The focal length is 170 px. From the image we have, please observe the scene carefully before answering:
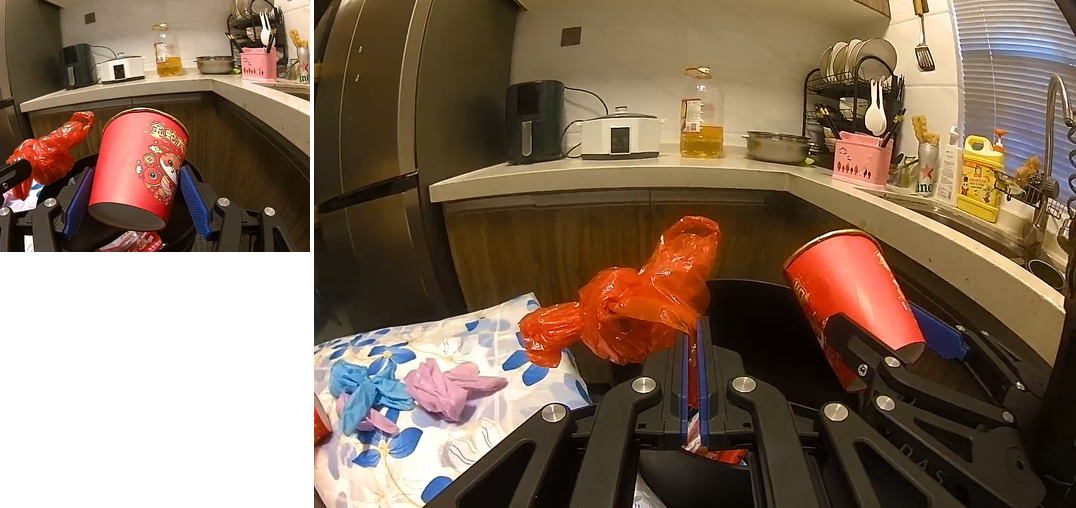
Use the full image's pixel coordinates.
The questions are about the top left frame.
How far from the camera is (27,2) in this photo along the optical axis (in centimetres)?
63.2

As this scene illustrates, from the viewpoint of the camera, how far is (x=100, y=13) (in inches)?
41.47

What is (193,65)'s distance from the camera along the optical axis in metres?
1.15

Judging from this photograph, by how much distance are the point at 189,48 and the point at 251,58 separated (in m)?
0.66

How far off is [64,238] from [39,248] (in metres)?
0.02

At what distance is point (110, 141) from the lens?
12.1 cm

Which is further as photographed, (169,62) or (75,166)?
(169,62)

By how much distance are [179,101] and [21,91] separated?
2.834 ft

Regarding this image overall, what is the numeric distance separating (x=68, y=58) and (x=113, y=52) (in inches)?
13.40

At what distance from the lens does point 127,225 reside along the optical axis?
4.09 inches

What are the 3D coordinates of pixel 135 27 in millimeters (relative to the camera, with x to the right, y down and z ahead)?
(-123, -730, 1091)

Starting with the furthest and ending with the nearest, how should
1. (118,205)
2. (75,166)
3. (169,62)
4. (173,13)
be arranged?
(173,13), (169,62), (75,166), (118,205)

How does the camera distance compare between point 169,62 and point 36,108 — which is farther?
point 169,62

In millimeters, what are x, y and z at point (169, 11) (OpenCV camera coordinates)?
(129, -848, 1038)

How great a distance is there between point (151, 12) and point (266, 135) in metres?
1.16

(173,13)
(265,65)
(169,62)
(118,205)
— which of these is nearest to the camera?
(118,205)

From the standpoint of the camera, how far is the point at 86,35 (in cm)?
111.5

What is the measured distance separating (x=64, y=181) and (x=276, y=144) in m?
0.39

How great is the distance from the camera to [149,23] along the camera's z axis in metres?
1.08

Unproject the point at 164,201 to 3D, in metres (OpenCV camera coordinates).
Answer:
(0.007, 0.045, 0.094)

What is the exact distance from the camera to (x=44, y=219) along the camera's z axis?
56mm

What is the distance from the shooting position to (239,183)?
1.458 feet
